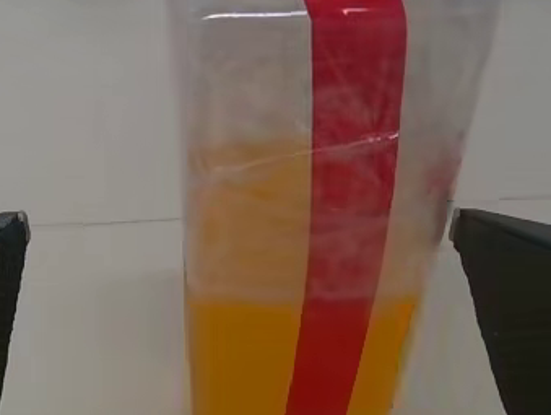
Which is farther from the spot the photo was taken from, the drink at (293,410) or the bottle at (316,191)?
drink

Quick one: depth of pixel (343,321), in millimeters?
114

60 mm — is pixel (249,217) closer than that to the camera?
No.

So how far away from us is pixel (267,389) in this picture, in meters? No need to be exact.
0.12

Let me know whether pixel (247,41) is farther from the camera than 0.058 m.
Yes.

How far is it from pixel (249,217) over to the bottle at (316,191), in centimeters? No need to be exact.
1

